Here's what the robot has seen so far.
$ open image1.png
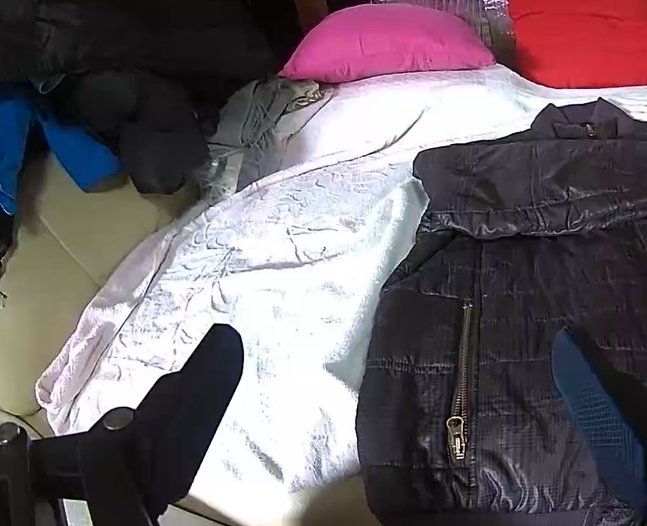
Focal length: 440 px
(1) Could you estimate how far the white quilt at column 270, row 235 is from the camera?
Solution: 23.6 inches
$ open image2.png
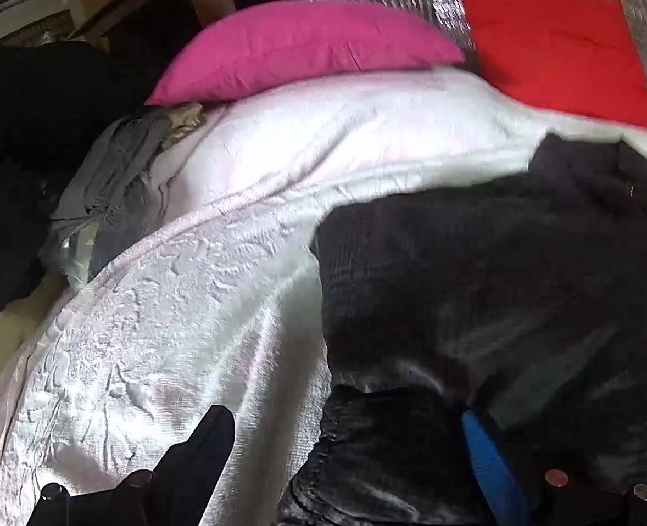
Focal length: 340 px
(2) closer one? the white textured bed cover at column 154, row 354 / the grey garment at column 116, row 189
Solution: the white textured bed cover
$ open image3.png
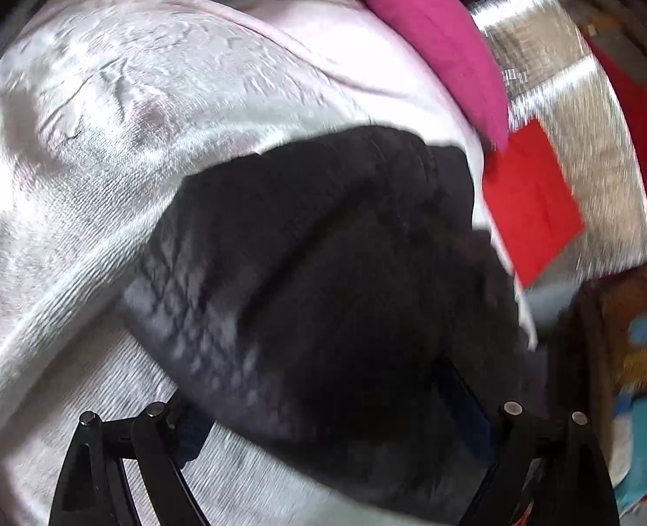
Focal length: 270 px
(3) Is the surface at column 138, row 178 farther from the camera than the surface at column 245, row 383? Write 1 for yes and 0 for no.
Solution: 1
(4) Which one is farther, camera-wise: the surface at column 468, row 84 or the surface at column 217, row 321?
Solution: the surface at column 468, row 84
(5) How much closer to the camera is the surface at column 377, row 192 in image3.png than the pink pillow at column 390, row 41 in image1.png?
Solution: 23.3 inches
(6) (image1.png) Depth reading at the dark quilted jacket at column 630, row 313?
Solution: 11.2 inches
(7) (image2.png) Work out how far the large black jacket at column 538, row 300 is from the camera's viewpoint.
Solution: 4.9 inches
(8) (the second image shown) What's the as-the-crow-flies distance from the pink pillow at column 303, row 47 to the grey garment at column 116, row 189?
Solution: 11.5 inches
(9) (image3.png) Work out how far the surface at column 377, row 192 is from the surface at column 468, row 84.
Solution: 13.1 inches
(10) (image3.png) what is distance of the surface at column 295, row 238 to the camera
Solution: 3.1 inches
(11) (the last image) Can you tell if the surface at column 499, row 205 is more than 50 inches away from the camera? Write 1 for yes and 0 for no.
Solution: 0
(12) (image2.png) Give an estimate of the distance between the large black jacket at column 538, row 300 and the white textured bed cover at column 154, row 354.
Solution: 9.9 inches
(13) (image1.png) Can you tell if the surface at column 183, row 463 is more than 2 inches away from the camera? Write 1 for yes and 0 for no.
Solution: 1
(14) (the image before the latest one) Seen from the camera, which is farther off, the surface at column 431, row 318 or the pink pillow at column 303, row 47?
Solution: the pink pillow at column 303, row 47
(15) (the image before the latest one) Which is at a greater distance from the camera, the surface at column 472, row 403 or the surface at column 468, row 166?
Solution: the surface at column 468, row 166
